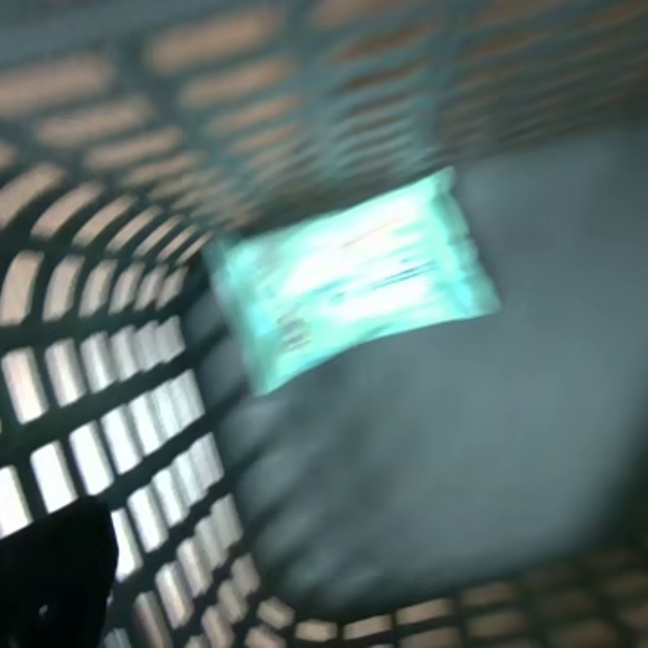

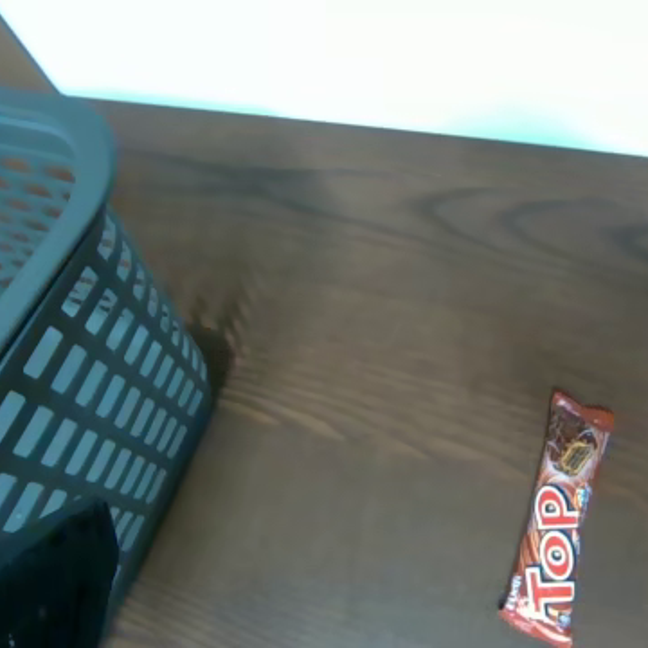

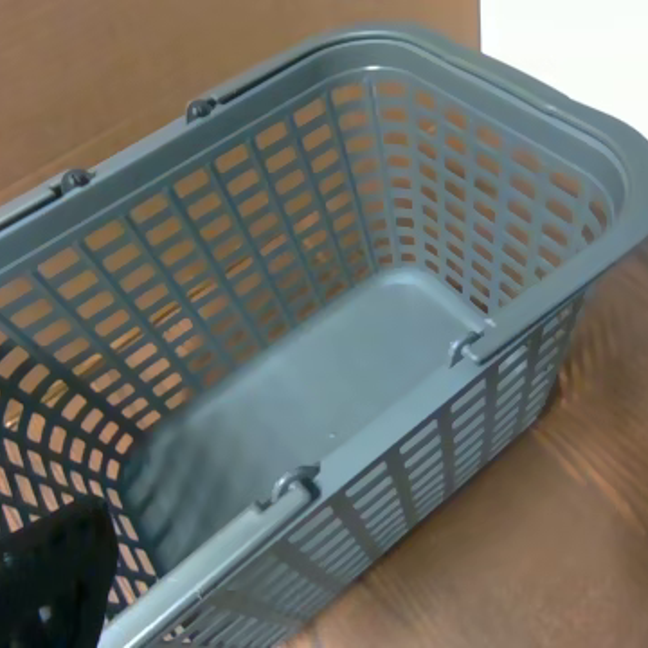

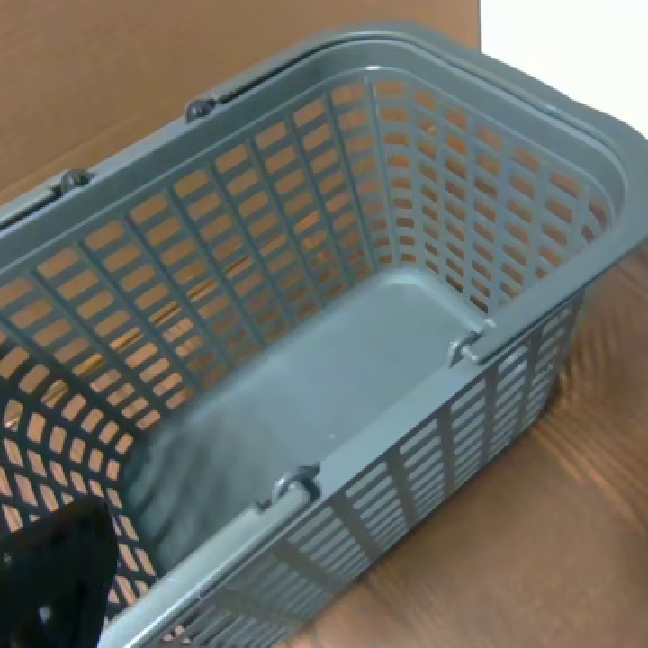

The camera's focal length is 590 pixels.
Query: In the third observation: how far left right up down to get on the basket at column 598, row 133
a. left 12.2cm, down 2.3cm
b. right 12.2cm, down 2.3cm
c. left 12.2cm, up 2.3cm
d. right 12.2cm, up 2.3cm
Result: d
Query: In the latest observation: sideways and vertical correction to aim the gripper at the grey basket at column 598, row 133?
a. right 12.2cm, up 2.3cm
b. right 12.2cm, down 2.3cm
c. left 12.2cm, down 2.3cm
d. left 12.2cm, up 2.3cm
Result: a
